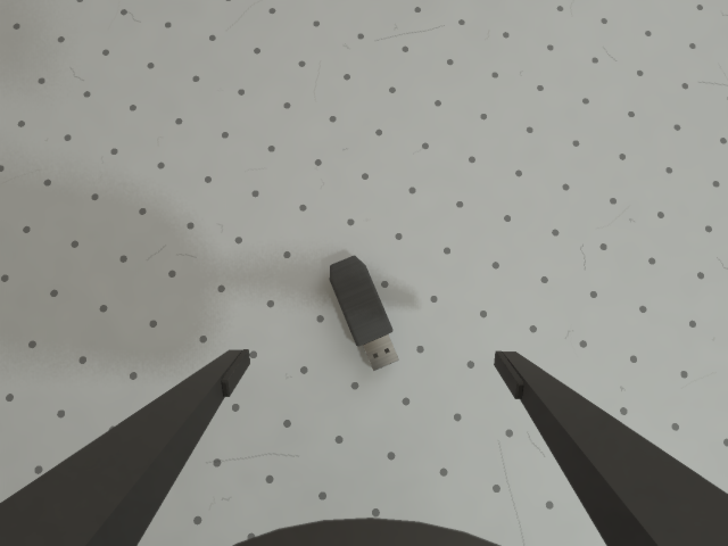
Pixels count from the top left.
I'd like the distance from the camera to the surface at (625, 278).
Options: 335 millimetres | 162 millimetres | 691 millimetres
162 millimetres
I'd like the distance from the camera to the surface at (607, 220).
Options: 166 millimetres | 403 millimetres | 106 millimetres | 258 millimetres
166 millimetres
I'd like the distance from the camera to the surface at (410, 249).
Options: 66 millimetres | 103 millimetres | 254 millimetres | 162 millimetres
162 millimetres
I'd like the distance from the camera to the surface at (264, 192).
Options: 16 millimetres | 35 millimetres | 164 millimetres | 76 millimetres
164 millimetres
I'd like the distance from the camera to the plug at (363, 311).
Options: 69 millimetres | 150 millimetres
150 millimetres
